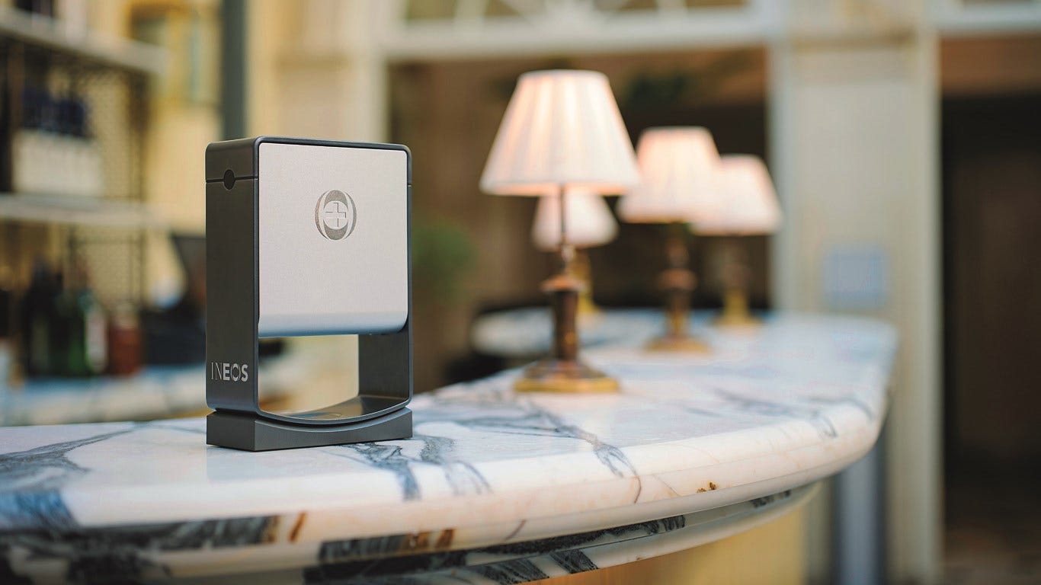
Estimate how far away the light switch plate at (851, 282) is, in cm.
460.9
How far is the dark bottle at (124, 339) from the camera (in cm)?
286.5
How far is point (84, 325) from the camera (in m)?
2.80
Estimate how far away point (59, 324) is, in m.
2.80
